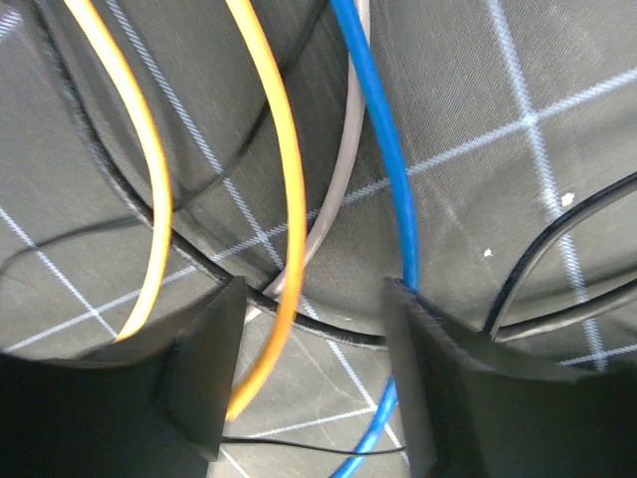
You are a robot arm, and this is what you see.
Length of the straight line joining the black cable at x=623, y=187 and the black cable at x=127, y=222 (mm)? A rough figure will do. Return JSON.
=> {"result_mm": 177}
